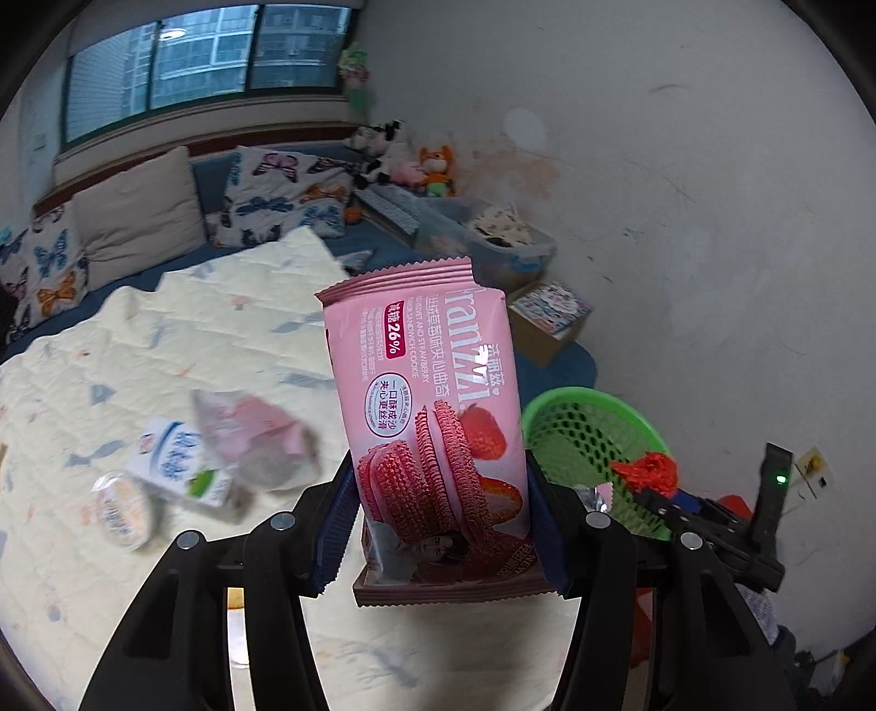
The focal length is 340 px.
If the camera were level and pointing due north, would the quilted cream bed cover @ x=238, y=322 be toward the east or west?
West.

Relative to the green perforated basket @ x=576, y=430, is steering to the left a move toward or away from it?
Away from.

